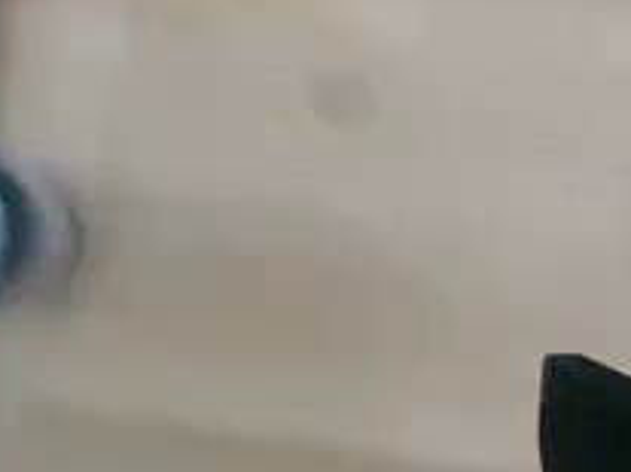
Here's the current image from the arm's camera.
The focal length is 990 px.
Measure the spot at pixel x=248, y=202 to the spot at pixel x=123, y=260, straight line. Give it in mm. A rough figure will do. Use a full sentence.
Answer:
The vector from the spot at pixel x=248, y=202 to the spot at pixel x=123, y=260 has a length of 37 mm.
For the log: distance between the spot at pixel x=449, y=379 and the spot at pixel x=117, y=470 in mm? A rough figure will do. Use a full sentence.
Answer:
The distance from the spot at pixel x=449, y=379 to the spot at pixel x=117, y=470 is 91 mm.
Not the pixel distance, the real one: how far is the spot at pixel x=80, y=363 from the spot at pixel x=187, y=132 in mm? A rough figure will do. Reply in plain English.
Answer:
Straight-line distance, the spot at pixel x=80, y=363 to the spot at pixel x=187, y=132: 68 mm.
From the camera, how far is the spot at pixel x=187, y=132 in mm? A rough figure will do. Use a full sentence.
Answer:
Relative to the camera, the spot at pixel x=187, y=132 sits at a depth of 263 mm.
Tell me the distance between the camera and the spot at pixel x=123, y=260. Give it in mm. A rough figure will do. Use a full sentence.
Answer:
In camera coordinates, the spot at pixel x=123, y=260 has a depth of 259 mm.
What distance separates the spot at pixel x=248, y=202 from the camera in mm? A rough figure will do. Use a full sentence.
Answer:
The estimated depth of the spot at pixel x=248, y=202 from the camera is 264 mm.
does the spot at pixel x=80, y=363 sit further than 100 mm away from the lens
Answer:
yes
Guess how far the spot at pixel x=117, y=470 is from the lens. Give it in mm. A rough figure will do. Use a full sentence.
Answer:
The camera sees the spot at pixel x=117, y=470 at a depth of 256 mm.
